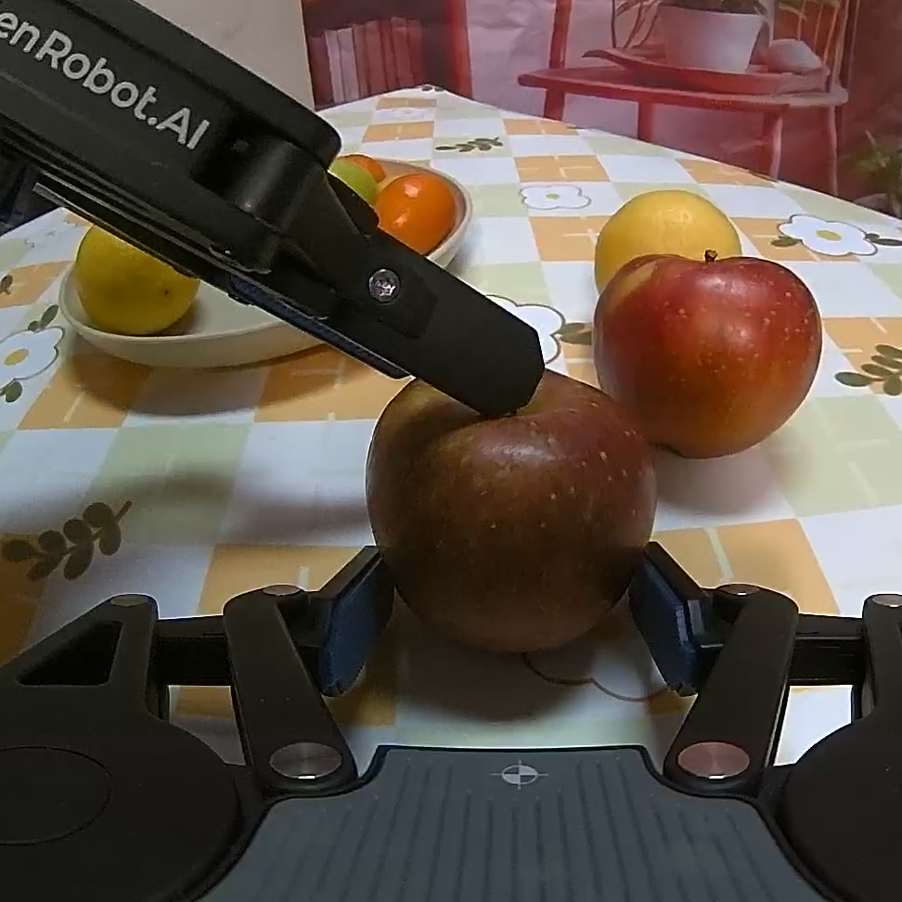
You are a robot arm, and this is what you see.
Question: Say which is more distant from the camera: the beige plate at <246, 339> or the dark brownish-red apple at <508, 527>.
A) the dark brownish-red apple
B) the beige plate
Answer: B)

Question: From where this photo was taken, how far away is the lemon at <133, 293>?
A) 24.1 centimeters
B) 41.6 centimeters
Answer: A)

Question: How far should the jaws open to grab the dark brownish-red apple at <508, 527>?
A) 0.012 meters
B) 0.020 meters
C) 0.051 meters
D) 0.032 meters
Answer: C)

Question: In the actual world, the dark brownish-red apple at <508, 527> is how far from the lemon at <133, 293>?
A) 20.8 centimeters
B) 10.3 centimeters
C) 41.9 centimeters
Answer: A)

